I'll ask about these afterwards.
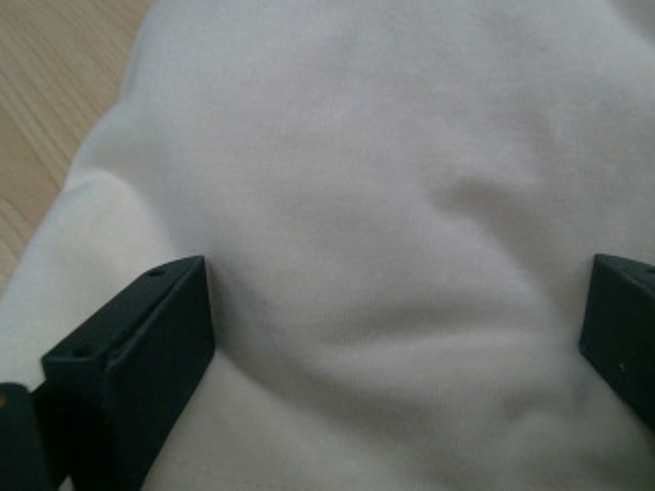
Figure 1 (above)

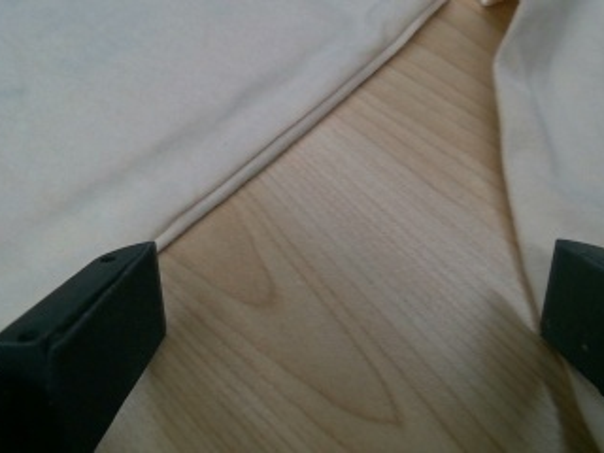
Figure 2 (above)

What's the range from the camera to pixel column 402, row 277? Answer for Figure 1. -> 95 millimeters
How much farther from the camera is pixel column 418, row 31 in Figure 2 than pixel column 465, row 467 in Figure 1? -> 63 millimeters
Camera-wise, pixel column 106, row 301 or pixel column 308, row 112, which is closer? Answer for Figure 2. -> Pixel column 106, row 301
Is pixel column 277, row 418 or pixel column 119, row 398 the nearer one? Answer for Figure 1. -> Pixel column 119, row 398
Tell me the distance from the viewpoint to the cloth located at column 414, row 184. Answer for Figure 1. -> 103 millimeters
